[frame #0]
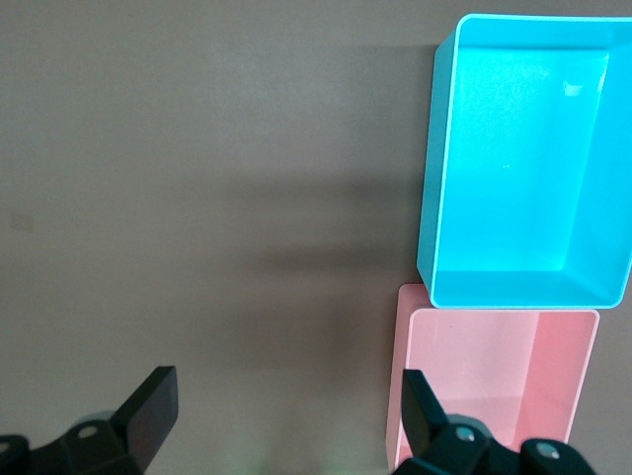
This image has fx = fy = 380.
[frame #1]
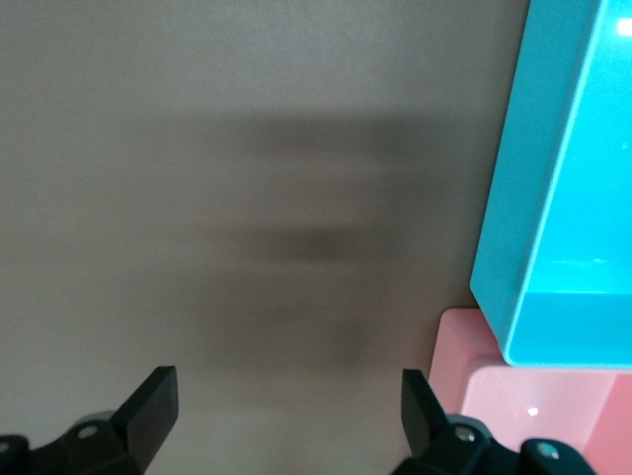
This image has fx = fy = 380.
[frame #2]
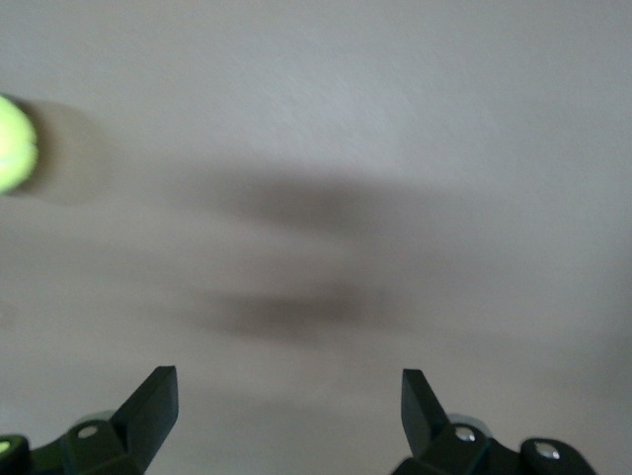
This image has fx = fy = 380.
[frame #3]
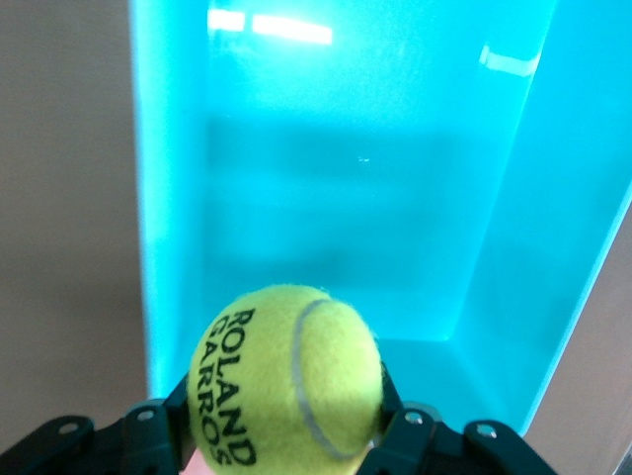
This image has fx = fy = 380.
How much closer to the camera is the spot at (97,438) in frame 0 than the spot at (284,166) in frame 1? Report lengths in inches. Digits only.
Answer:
9.1
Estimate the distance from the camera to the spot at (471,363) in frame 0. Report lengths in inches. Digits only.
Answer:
23.8
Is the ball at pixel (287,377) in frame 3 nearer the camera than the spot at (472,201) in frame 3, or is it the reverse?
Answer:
ball at pixel (287,377) in frame 3
